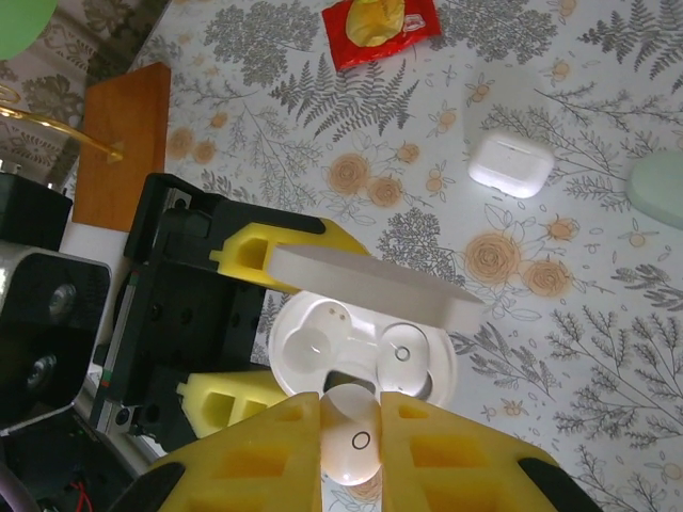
> Find x, y, z, in centimetres, such that the red snack packet is at the fingertip point plus (x, y, z) along the camera axes x right, y down, z forward.
(3.3, -24.9, 29.2)
> How far is the pale green disc from the fingertips along the camera's axes (x right, y down, z forward)? Express x, y, z in centimetres as the signed offset from the fingertips to it.
(20.6, -8.1, 17.7)
